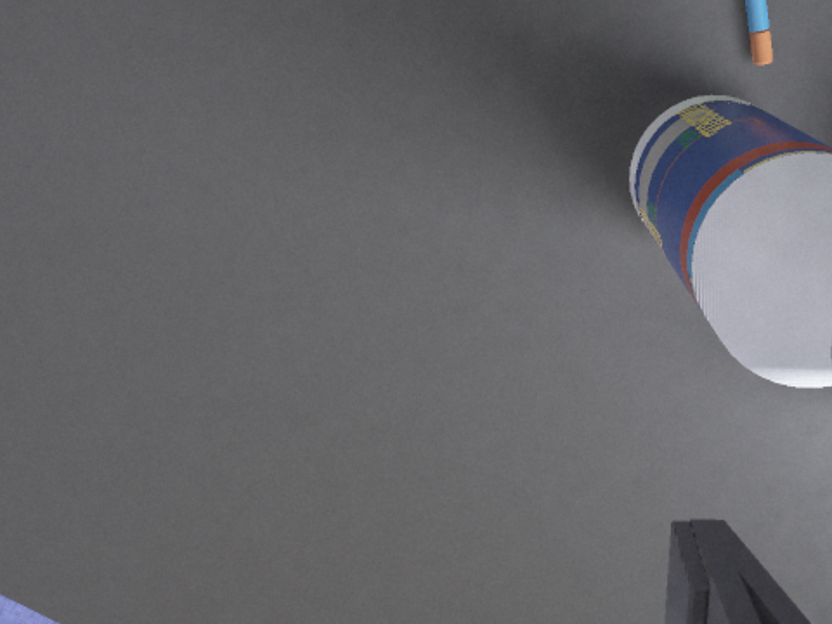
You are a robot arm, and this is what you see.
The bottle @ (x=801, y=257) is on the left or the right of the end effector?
right
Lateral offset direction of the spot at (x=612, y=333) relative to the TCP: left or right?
right
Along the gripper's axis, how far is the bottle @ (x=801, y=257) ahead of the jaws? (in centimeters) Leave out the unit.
15.9
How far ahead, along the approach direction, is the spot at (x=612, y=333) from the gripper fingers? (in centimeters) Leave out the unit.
33.6
